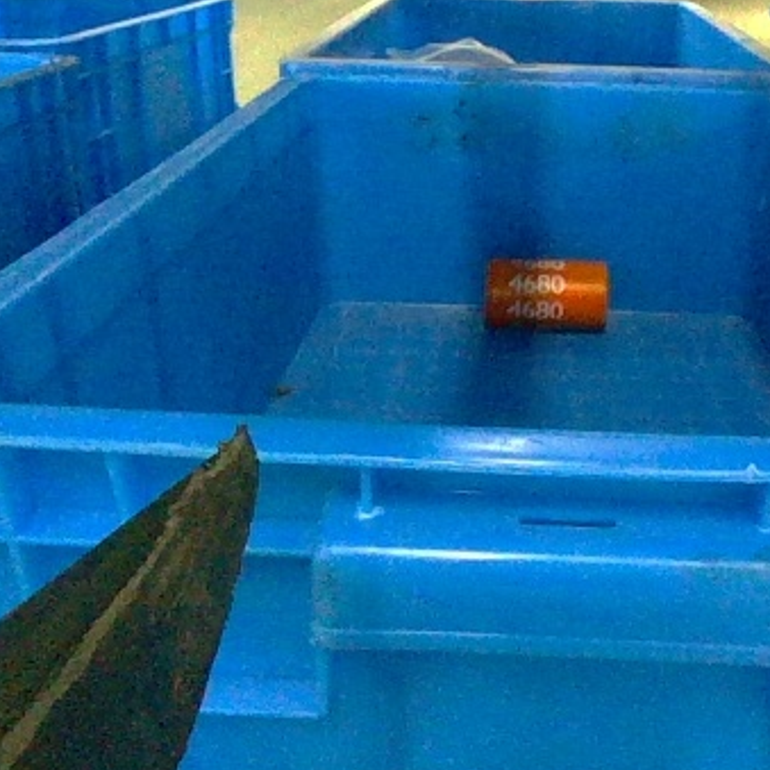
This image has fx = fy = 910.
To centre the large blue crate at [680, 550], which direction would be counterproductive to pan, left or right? left
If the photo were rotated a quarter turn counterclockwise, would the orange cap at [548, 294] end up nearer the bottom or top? top
